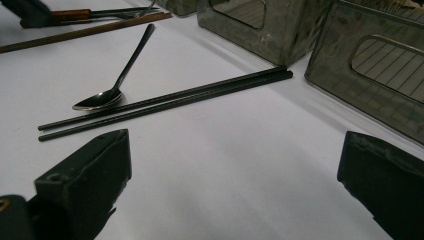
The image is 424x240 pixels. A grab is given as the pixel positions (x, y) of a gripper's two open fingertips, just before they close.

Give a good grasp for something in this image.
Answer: [[90, 95], [116, 114]]

